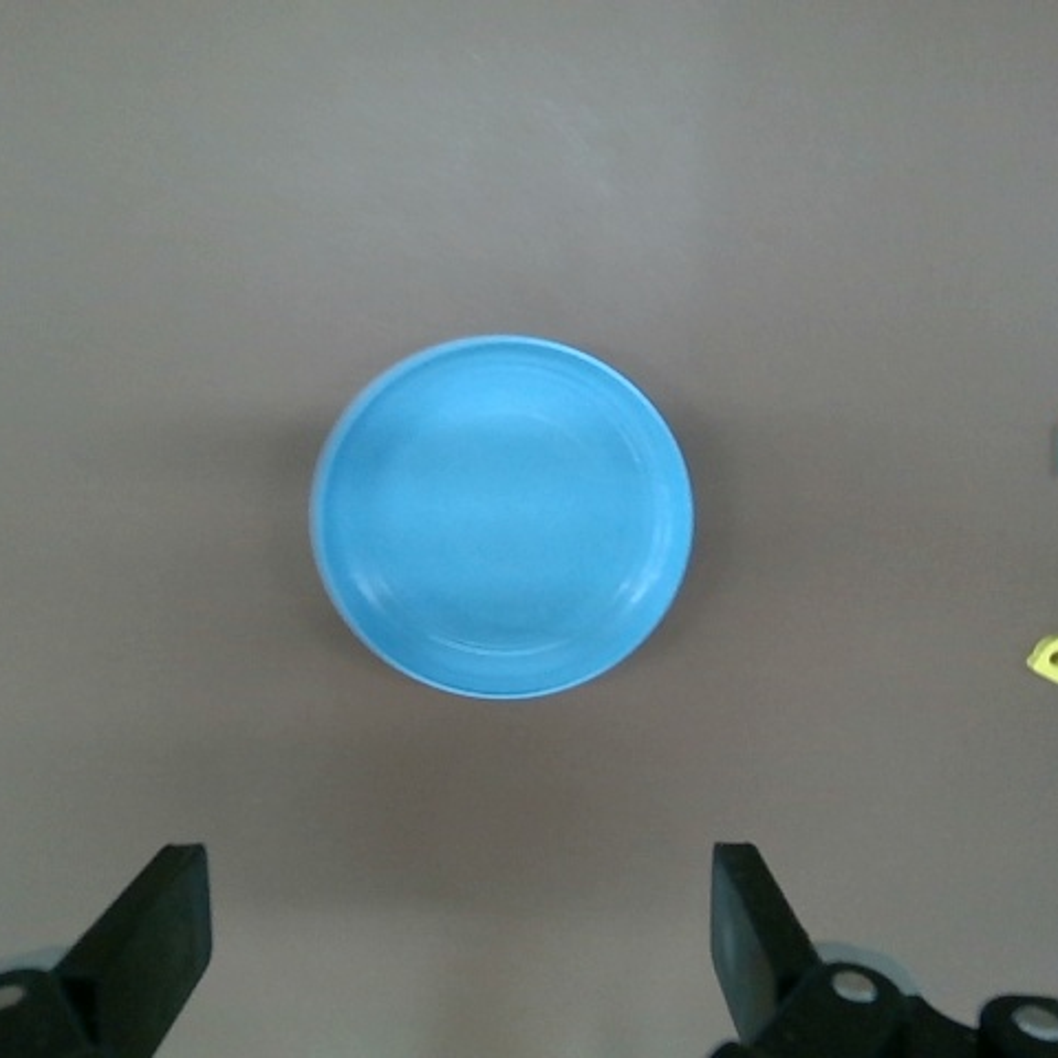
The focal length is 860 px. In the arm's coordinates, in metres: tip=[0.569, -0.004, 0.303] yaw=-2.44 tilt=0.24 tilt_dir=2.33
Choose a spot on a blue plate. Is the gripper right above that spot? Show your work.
Blue plate: pixel (501, 512)
Where the gripper would land: (487, 469)
Offset right in the image ~ 0.007 m
Offset up in the image ~ -0.024 m
Image right, in the arm's axes = (cos(yaw), sin(yaw)) = (cos(-2.44), sin(-2.44)) = (-0.764, -0.645)
Image up, in the arm's axes = (-sin(yaw), cos(yaw)) = (0.645, -0.764)
Move = offset right * image right + offset up * image up = 0.007 * (-0.764, -0.645) + (-0.024) * (0.645, -0.764) = (-0.021, 0.014) m
Target = tip + move = (0.569, -0.004) + (-0.021, 0.014) = (0.548, 0.010) m
Length of the move = sqrt((-0.021)**2 + 0.014**2) = 0.025 m
Lined up (within 0.02 m)? 0.025 >= 0.02, so no
